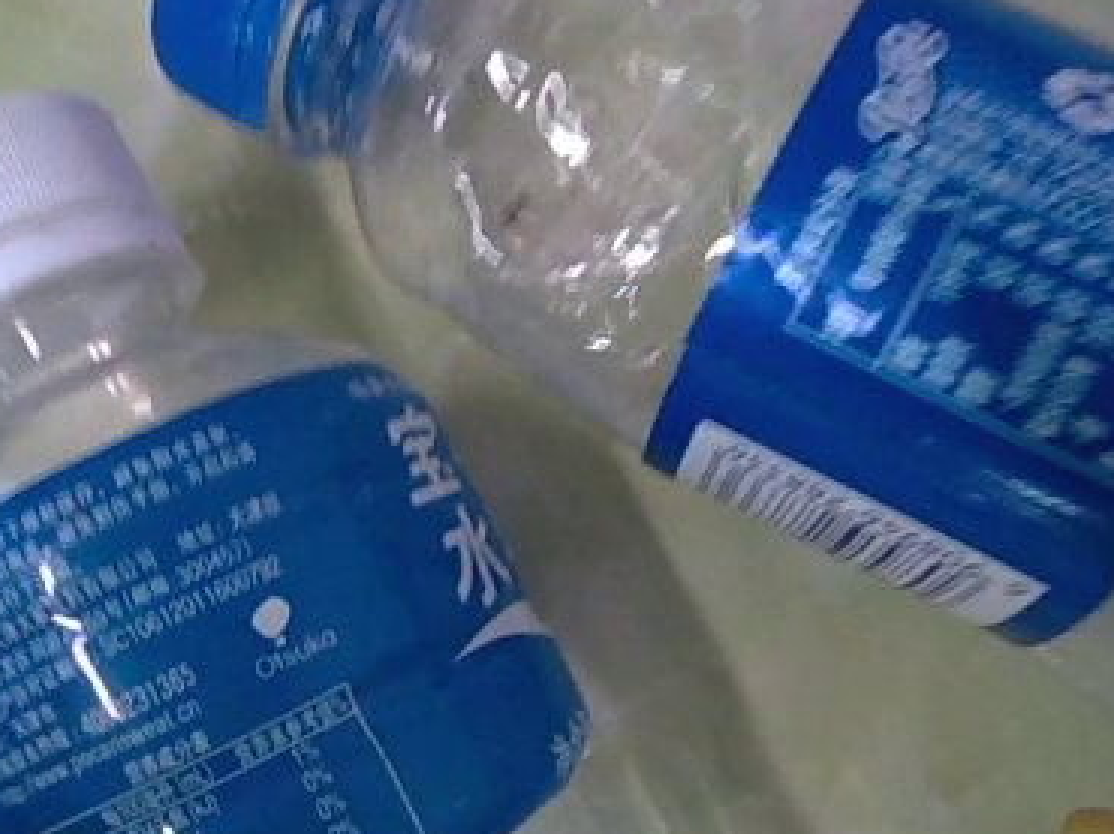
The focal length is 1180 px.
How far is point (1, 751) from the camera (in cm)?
9.8
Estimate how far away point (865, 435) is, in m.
0.10
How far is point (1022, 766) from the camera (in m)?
0.15
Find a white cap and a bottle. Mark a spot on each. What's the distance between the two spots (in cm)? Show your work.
White cap: pixel (4, 194), depth ≈ 11.9 cm
Bottle: pixel (919, 272), depth ≈ 9.4 cm
Gap across the image ≈ 8.4 cm
Depth gap = 11.9 - 9.4 = 2.5 cm
Straight-line distance = sqrt(gap across the image^2 + depth gap^2) = sqrt(8.4^2 + 2.5^2) = 8.8 cm
